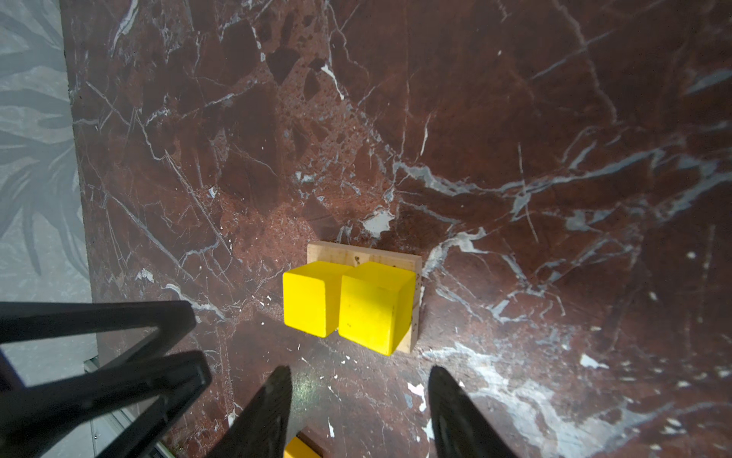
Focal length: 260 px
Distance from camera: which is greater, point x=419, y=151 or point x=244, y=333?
It's point x=244, y=333.
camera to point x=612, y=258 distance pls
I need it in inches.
I'd estimate 4.3 inches.
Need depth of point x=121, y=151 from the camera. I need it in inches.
That's 13.2 inches.
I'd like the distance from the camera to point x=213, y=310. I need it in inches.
Close to 10.5 inches.
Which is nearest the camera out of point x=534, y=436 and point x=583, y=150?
Point x=583, y=150, it seems.
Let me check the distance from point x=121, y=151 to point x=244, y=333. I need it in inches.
My estimate is 11.3 inches.
